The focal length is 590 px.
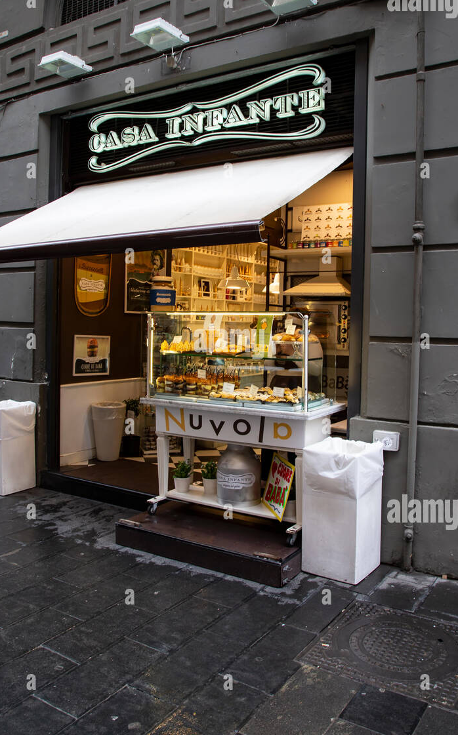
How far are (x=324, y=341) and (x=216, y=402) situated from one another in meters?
1.15

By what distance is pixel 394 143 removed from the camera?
4.98 metres

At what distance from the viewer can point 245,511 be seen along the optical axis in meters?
5.37

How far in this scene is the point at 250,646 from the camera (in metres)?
3.70

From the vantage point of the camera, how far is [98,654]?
360 cm

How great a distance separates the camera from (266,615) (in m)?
4.11

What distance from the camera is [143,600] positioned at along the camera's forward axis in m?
4.33

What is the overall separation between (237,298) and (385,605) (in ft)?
21.1

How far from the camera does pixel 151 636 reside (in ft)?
12.5

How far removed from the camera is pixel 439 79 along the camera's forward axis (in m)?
4.78

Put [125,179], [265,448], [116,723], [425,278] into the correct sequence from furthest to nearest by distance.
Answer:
[125,179] > [265,448] > [425,278] > [116,723]

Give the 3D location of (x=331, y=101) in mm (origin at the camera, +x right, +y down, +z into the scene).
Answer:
(959, -2482, 5513)

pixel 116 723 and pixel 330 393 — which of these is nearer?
pixel 116 723

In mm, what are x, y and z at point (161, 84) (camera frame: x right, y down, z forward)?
(-743, -3130, 6519)

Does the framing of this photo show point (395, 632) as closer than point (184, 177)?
Yes

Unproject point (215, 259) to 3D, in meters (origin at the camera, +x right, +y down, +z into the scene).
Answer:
(-0.24, -1.94, 10.57)

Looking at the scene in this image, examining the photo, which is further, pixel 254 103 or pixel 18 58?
pixel 18 58

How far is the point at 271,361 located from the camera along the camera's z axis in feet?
17.1

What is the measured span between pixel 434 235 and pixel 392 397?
4.54 ft

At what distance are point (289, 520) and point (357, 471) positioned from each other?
106 cm

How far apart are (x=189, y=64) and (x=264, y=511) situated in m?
4.63

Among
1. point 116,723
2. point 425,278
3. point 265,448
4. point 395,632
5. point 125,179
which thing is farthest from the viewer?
point 125,179

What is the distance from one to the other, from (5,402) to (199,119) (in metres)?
4.10
